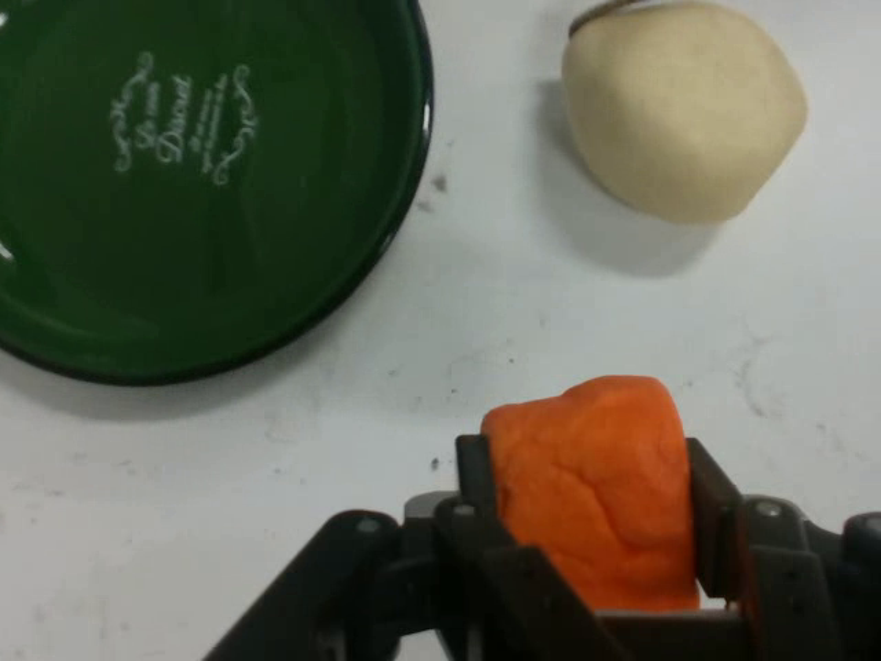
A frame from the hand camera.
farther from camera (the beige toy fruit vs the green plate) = the green plate
